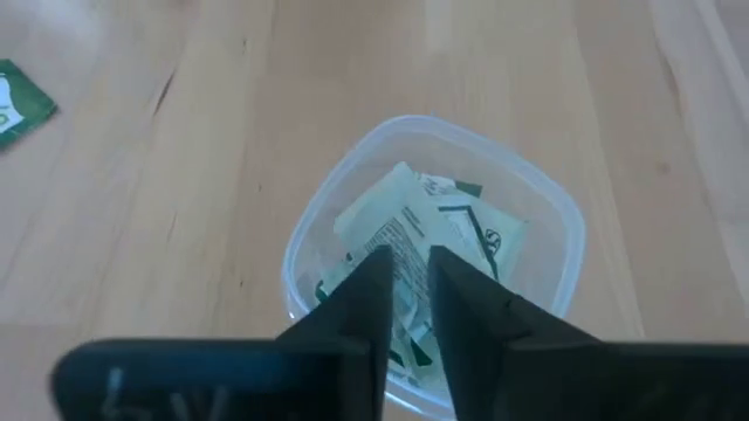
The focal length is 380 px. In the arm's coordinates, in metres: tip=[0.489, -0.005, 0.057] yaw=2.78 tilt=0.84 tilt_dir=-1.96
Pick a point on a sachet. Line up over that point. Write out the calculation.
Sachet: at (435, 234)
Where the gripper would land: (404, 289)
Offset right in the image: about 0.011 m
Offset up in the image: about 0.019 m
Image right, in the arm's axes = (cos(yaw), sin(yaw)) = (cos(2.78), sin(2.78)) = (-0.935, 0.354)
Image up, in the arm's axes = (-sin(yaw), cos(yaw)) = (-0.354, -0.935)
Move = offset right * image right + offset up * image up = 0.011 * (-0.935, 0.354) + 0.019 * (-0.354, -0.935) = (-0.017, -0.014) m
New position = tip + move = (0.489, -0.005) + (-0.017, -0.014) = (0.472, -0.019) m
Length of the move = sqrt((-0.017)^2 + (-0.014)^2) = 0.022 m
Lined up before the move (within 0.02 m)? 0.022 >= 0.02, so no
